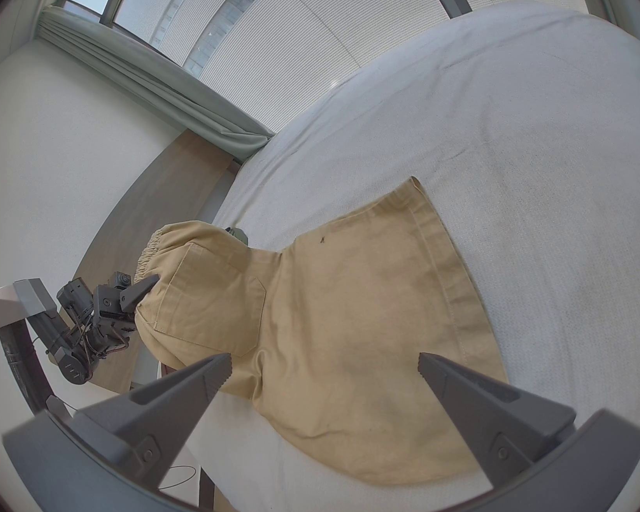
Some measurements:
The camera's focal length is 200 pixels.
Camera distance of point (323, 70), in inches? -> 35.3
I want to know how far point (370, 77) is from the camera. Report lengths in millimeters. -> 544
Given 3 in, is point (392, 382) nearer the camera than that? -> Nope
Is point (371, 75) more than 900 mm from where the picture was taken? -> Nope
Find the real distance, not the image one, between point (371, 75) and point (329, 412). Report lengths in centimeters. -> 90.1
